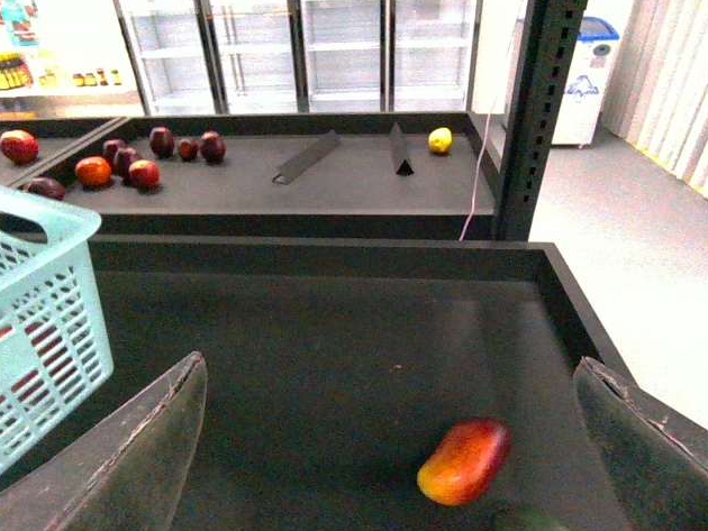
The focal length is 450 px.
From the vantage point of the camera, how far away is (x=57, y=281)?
15.37 inches

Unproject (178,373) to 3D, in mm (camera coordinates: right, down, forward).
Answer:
(-35, 21, 88)

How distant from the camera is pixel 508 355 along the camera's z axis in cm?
65.8

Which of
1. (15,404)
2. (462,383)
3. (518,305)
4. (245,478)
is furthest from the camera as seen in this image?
(518,305)

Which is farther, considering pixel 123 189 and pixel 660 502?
pixel 123 189

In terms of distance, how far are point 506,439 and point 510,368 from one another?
0.163m

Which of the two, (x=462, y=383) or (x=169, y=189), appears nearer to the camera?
(x=462, y=383)

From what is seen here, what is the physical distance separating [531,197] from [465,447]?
0.457 metres

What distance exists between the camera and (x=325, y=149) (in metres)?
1.360

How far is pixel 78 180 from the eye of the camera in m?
1.224

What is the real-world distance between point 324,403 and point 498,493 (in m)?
0.233

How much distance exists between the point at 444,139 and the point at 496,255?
63.7 cm

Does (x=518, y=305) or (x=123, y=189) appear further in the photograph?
(x=123, y=189)

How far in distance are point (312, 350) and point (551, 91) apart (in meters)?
0.518

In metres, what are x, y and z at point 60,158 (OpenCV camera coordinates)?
(-0.788, -0.287, 1.192)

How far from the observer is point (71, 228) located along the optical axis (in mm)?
419

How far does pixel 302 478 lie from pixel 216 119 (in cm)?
131.5

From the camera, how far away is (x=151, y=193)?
3.735ft

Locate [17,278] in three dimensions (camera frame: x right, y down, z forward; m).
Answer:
(-0.269, 0.011, 0.353)

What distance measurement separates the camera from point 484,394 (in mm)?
592

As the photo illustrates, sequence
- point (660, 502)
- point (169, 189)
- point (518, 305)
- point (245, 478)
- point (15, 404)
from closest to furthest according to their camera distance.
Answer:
point (660, 502), point (15, 404), point (245, 478), point (518, 305), point (169, 189)

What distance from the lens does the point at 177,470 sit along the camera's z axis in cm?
8.6

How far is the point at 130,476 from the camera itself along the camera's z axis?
0.232 feet
